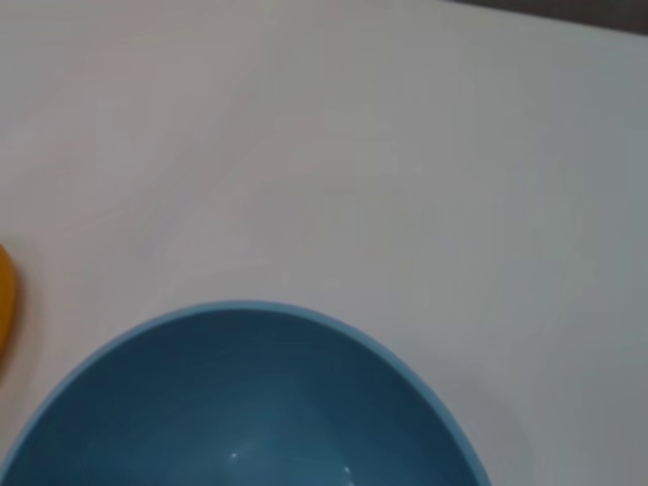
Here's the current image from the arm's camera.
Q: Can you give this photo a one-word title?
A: Bowl
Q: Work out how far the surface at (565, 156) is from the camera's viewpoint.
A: approx. 362 mm
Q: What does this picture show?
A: A round blue bowl, partly cut off by the bottom of the frame, sits on a plain whitish surface with a bit of something yellow-orange at the left edge.
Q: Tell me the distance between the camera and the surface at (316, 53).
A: approx. 433 mm
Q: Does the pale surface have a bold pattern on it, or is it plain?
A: Plain, no bold pattern
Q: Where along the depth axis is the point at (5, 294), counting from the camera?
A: approx. 318 mm
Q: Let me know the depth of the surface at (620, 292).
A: approx. 312 mm
